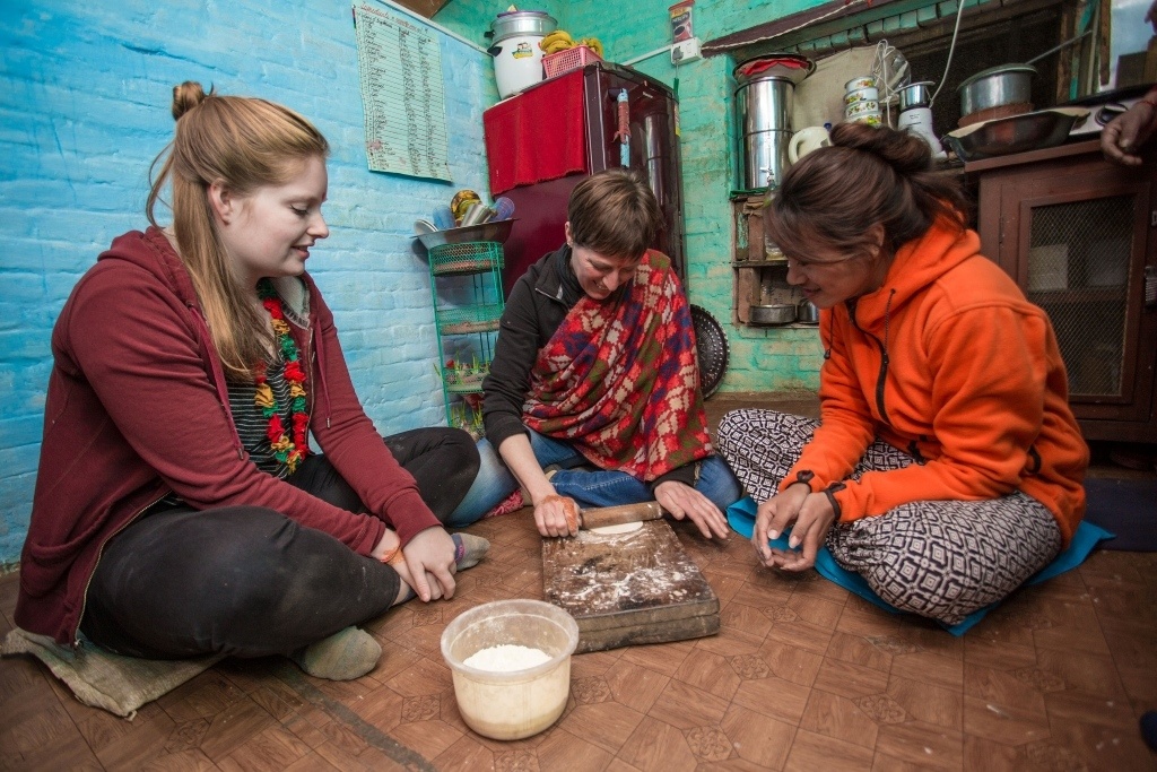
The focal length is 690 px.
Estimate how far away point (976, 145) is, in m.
1.907
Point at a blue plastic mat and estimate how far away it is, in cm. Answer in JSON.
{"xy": [859, 583], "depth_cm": 126.6}
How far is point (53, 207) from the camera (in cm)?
165.1
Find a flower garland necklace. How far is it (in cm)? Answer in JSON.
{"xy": [295, 386], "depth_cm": 130.5}
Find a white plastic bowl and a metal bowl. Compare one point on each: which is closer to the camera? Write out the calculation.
White plastic bowl: pixel (515, 686), depth ~ 94.9 cm
Metal bowl: pixel (1014, 133), depth ~ 183.4 cm
Comparison: 94.9 < 183.4
Closer to the camera: white plastic bowl
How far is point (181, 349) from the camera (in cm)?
105.5
